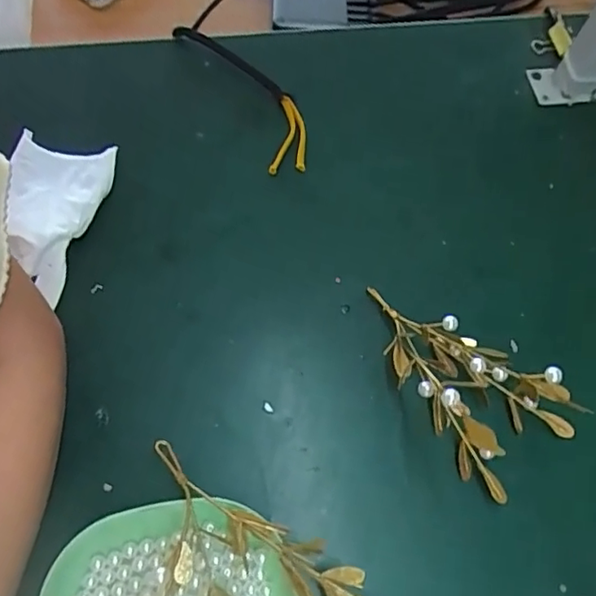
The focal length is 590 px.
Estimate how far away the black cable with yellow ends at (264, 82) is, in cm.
51.0
